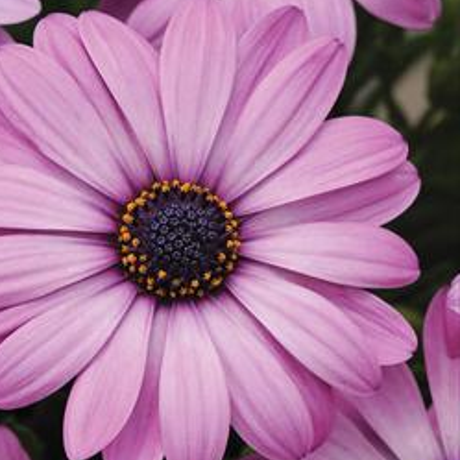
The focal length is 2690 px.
The osteospermum flower seen at 169,237 appears at a camera distance of 33.9 cm.
Width-wise, the flower disc floret seen at 178,241 comes in at 1.5 cm.
The camera is separated from the pink petal seen at 12,270 by 32.7 cm.
